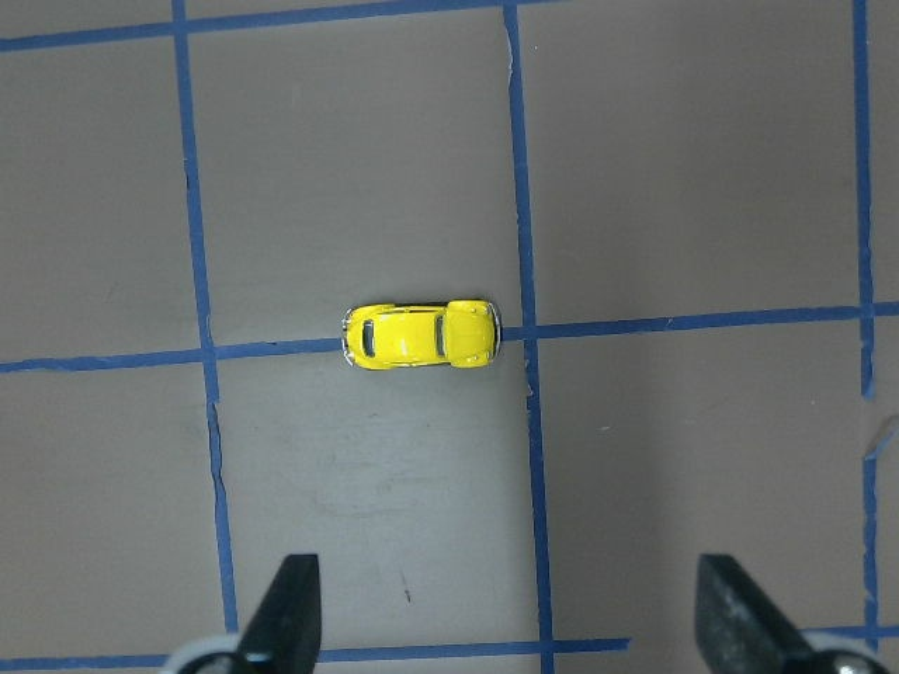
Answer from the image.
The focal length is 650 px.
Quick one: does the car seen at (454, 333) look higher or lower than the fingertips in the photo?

higher

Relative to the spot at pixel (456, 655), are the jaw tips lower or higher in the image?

higher

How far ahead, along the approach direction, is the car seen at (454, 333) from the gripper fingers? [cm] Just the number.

29.3

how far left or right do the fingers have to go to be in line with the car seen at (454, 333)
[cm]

left 1.4

